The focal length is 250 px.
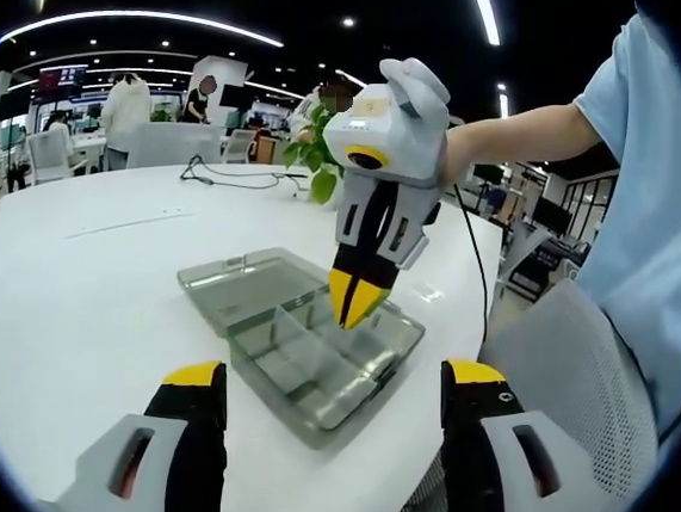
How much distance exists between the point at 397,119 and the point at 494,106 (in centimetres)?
514.9

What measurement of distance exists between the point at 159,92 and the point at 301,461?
6664 mm

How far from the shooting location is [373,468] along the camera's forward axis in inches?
5.59

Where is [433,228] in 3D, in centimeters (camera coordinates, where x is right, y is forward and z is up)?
(33.8, 86.8, 9.9)

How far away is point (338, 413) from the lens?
0.144 metres

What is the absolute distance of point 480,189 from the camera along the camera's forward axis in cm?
449.0

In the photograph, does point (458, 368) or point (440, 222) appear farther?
point (440, 222)

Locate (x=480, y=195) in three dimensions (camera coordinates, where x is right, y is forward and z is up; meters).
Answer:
(2.751, 4.309, 1.184)

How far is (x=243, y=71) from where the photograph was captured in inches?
165.72

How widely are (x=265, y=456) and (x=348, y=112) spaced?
0.787ft

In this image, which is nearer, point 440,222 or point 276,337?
point 276,337

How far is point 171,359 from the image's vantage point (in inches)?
7.01

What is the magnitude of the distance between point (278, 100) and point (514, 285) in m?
5.977

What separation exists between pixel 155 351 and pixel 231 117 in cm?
398.6

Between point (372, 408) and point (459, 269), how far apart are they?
46.5 cm

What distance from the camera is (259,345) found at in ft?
0.728

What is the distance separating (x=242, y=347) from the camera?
0.561 feet

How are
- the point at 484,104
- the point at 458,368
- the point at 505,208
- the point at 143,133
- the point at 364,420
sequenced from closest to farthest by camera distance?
the point at 458,368, the point at 364,420, the point at 143,133, the point at 484,104, the point at 505,208

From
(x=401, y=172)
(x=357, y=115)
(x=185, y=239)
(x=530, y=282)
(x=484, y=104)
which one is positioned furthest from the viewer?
(x=484, y=104)

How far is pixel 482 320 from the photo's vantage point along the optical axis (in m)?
0.377

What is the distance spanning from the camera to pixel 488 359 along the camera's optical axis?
283 mm

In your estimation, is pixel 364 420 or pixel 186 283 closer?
pixel 364 420

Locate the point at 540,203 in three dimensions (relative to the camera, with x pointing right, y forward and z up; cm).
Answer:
(282.0, 264.8, 72.3)
